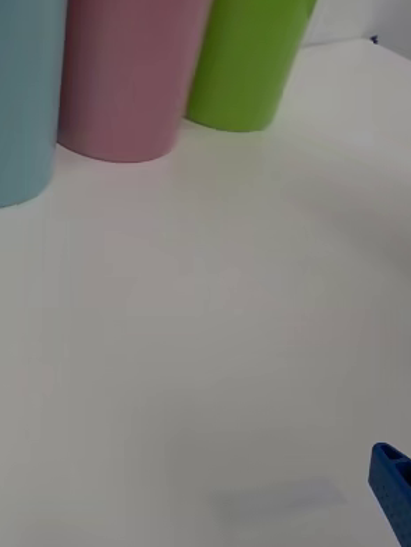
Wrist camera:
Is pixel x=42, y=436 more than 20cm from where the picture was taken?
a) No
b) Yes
b
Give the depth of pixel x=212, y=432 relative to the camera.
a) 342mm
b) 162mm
a
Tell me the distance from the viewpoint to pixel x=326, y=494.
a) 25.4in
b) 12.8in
b
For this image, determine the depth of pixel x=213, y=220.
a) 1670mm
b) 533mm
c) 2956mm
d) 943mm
b
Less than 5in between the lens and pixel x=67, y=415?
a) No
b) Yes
a
